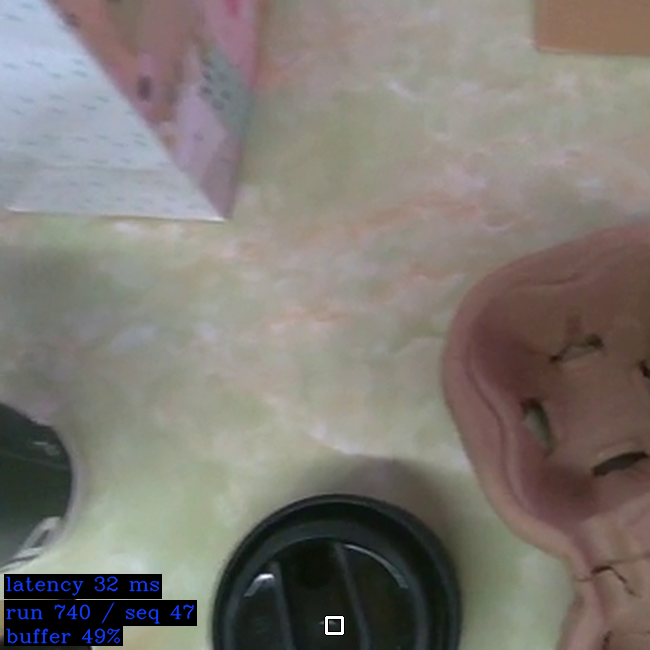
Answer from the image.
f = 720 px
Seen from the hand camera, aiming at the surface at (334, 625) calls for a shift down.
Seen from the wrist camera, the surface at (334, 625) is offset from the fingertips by 3.3 cm to the left.
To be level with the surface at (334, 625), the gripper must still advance 11.1 cm.
